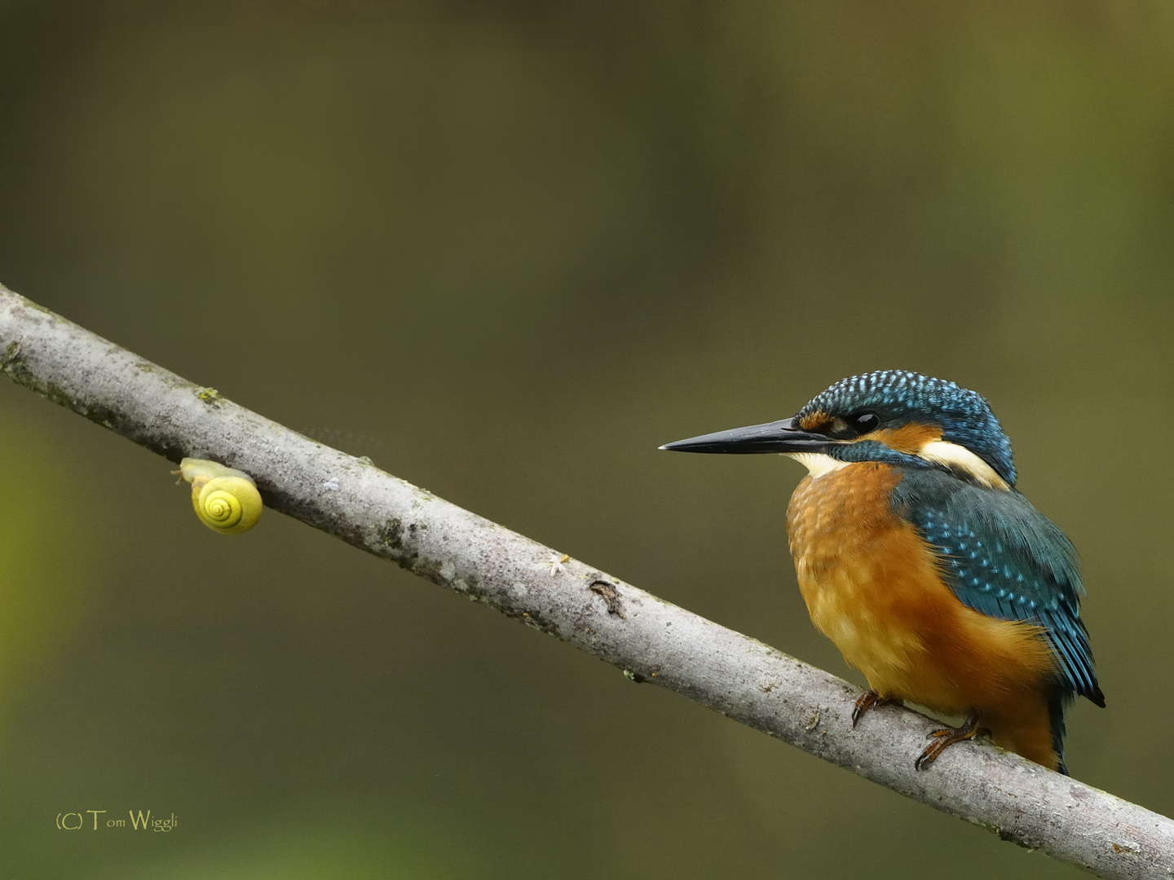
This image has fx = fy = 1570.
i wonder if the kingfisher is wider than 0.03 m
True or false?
true
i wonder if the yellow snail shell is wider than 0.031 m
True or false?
false
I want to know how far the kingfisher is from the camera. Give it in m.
0.433
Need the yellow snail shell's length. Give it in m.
0.023
